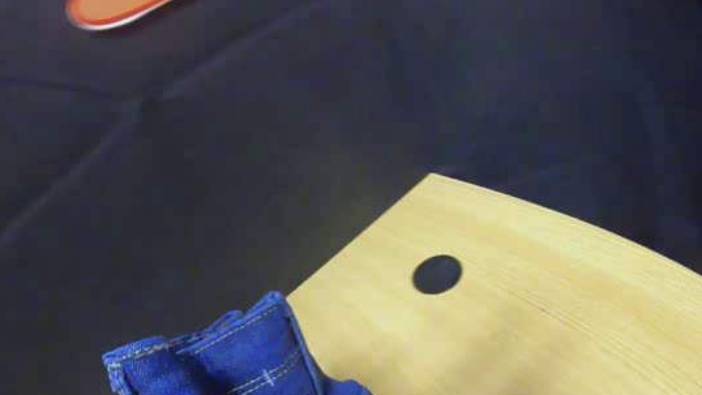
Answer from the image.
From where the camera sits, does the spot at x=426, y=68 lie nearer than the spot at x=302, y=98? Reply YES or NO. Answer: NO
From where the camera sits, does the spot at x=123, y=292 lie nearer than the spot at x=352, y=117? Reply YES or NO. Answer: YES
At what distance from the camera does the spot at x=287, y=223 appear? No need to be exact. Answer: About 15 in
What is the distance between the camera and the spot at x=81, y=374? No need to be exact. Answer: About 11 in
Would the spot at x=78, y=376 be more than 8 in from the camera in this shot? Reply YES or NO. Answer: YES
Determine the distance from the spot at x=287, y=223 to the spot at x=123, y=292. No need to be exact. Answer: About 7 in
